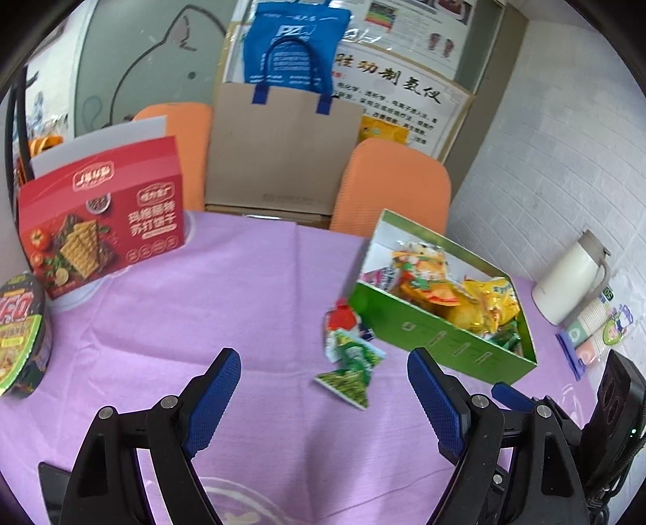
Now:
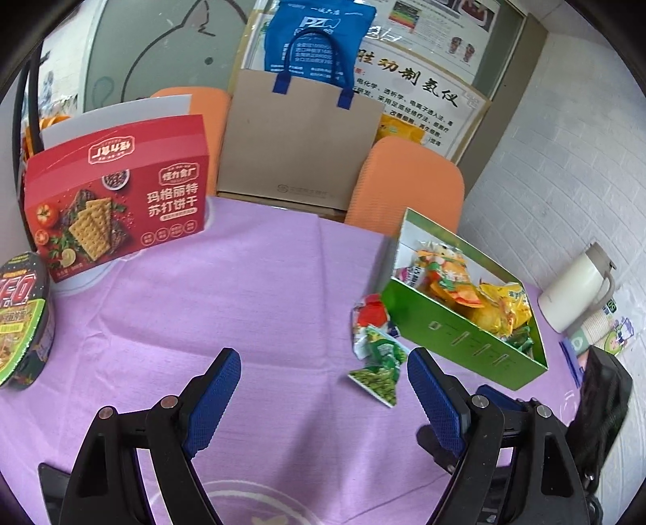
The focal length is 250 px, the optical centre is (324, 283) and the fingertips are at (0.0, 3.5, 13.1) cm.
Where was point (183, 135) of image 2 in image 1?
[158, 157]
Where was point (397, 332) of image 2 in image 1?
[371, 335]
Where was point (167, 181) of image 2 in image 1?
[145, 201]
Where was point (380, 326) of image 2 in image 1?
[349, 329]
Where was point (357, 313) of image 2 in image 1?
[328, 317]
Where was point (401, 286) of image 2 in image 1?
[369, 289]
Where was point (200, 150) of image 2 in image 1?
[174, 170]
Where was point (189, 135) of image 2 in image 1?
[164, 157]
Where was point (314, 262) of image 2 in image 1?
[290, 269]
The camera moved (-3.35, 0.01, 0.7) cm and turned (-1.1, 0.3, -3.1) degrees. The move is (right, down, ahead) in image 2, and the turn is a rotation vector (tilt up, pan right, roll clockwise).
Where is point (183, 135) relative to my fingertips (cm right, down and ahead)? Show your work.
Same point in image 1: (158, 157)
Lens distortion: too large to triangulate
Depth by eye ≈ 20.7 cm
Right of the camera ≈ -15.6 cm
Down from the camera ≈ -16.4 cm
Offset = (right, down, depth) − fingertips = (-15.6, -16.4, 20.7) − (0.0, 3.5, 13.1) = (-15.6, -19.9, 7.6) cm
Would the fingertips close on that exact spot? no
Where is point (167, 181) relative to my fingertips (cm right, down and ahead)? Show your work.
Same point in image 1: (145, 201)
Lens distortion: too large to triangulate
Depth by eye ≈ 21.4 cm
Right of the camera ≈ -17.1 cm
Down from the camera ≈ -11.1 cm
Offset = (right, down, depth) − fingertips = (-17.1, -11.1, 21.4) − (0.0, 3.5, 13.1) = (-17.1, -14.6, 8.3) cm
Would the fingertips close on that exact spot? no
